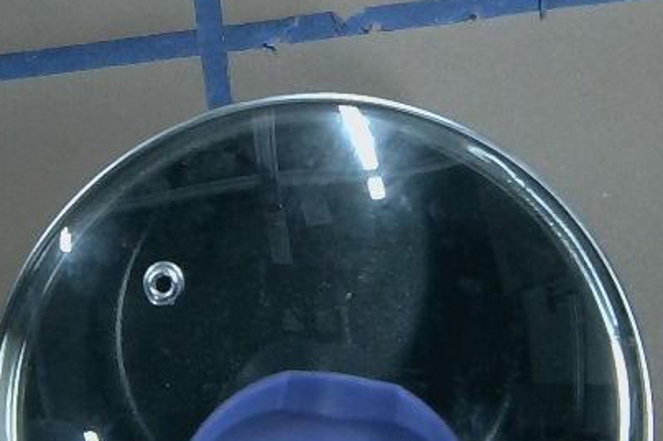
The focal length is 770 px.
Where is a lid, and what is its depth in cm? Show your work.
Position in the image: (316, 232)
Edge pixels: (7, 306), (627, 306)
Span in the image = 627 - 7 = 620 px
Physical span ≈ 17.3 cm
Depth = focal length * physical span / span in the image = 770 * 17.3 / 620 = 21.5 cm
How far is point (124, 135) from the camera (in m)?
0.29
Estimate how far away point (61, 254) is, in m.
0.21
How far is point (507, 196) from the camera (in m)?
0.22
